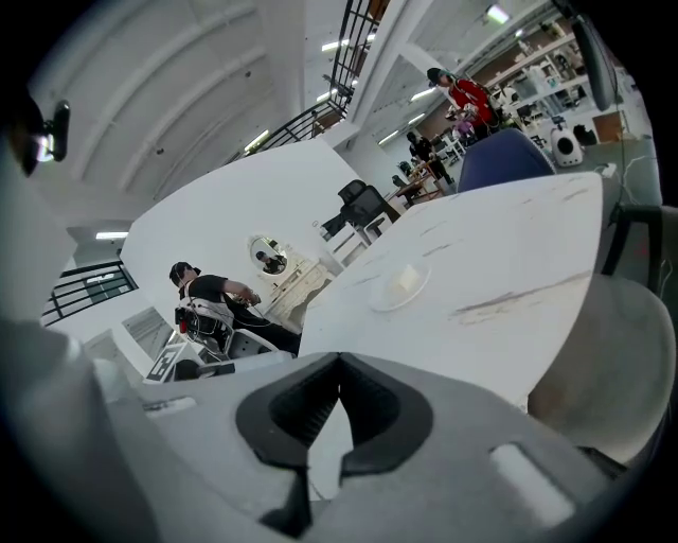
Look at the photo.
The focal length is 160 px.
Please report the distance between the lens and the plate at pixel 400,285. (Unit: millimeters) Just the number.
319
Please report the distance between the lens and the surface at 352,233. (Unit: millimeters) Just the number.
1532
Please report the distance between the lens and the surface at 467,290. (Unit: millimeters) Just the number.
188
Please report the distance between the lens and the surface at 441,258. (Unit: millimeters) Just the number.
282
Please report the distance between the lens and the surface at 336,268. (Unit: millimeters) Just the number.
2071
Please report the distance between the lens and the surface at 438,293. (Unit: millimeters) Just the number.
229
